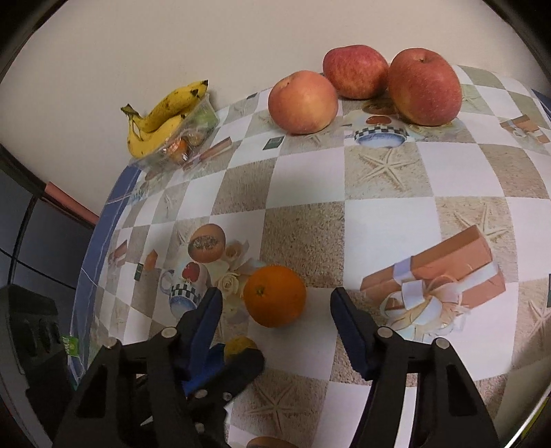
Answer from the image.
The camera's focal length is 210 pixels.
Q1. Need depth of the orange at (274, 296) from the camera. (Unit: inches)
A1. 4.5

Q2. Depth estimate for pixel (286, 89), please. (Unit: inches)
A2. 6.4

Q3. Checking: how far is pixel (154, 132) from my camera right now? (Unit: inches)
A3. 12.4

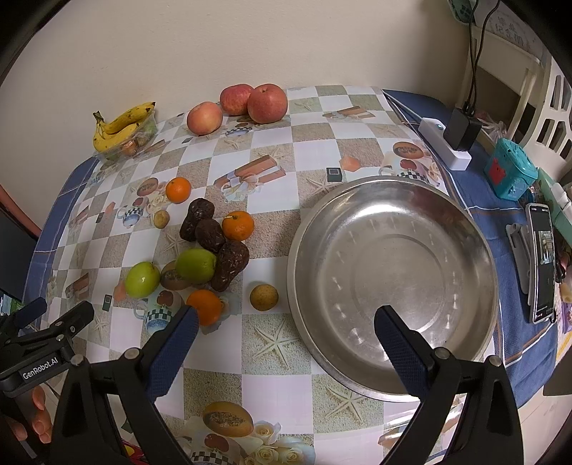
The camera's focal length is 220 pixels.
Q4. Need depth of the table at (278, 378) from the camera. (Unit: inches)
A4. 7.0

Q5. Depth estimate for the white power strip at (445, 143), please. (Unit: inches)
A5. 10.2

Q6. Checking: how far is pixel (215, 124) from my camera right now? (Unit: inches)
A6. 14.3

